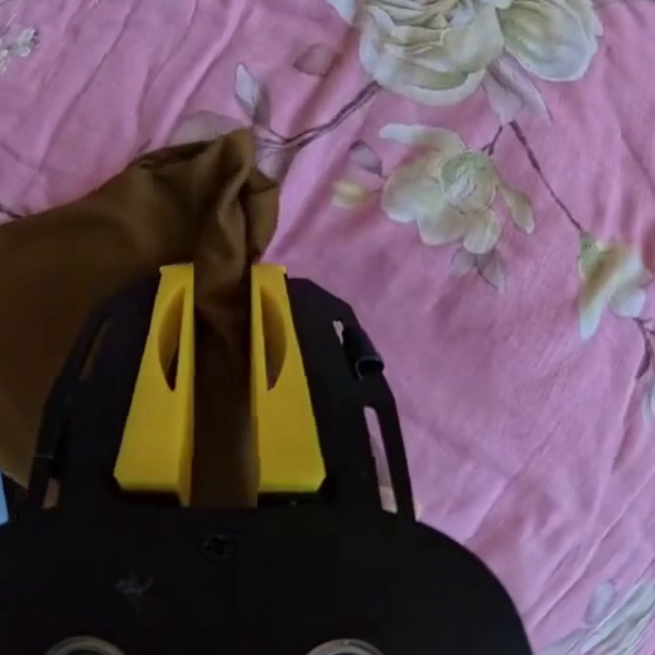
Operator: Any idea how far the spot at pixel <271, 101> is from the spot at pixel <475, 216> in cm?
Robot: 11.6
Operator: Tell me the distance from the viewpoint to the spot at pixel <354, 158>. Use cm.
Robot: 15.7
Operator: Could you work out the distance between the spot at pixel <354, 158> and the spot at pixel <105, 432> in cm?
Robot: 15.1
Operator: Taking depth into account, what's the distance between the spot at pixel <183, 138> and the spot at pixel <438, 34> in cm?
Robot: 15.2
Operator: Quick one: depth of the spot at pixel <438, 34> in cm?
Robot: 14.6
